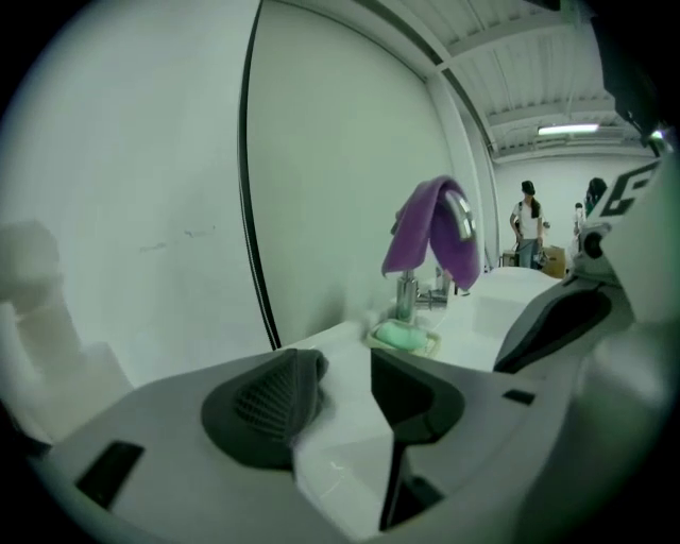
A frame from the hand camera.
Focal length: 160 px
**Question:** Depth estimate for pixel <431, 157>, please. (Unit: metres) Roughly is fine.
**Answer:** 0.82 m

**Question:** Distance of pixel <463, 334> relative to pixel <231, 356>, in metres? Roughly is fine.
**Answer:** 0.45 m

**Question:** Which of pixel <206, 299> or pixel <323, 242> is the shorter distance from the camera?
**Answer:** Pixel <206, 299>

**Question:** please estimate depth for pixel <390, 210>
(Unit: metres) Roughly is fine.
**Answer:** 0.62 m

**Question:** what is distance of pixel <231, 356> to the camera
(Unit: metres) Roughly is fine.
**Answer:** 0.20 m

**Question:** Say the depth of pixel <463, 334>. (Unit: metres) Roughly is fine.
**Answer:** 0.29 m

